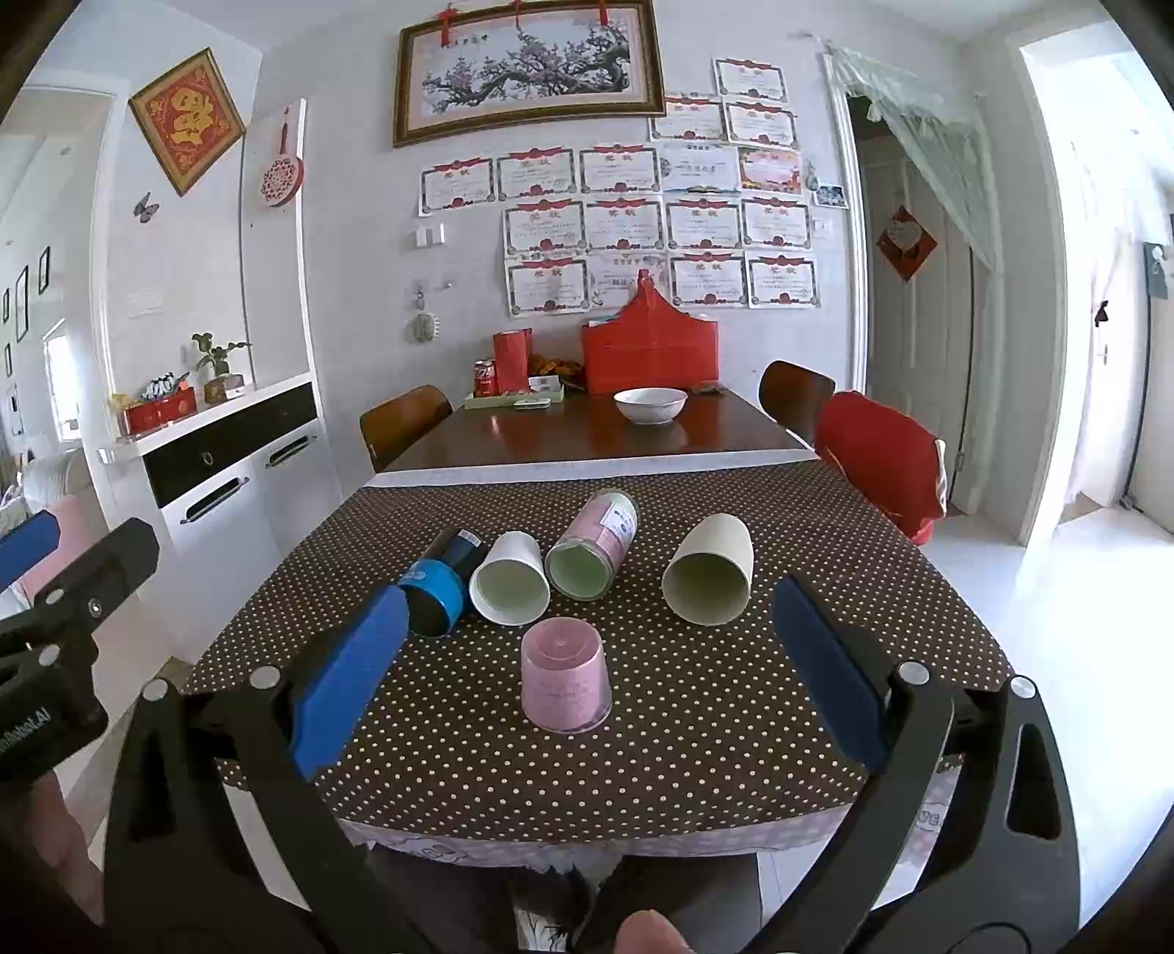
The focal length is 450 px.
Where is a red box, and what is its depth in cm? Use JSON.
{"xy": [650, 353], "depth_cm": 133.2}
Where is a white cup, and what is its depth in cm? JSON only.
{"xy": [511, 578], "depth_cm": 41.4}
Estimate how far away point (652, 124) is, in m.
1.264
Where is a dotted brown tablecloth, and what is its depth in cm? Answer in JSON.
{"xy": [514, 756], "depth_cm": 26.3}
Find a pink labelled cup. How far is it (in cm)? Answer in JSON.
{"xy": [596, 544], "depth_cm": 42.5}
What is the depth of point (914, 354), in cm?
200.3
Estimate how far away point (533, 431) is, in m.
1.022
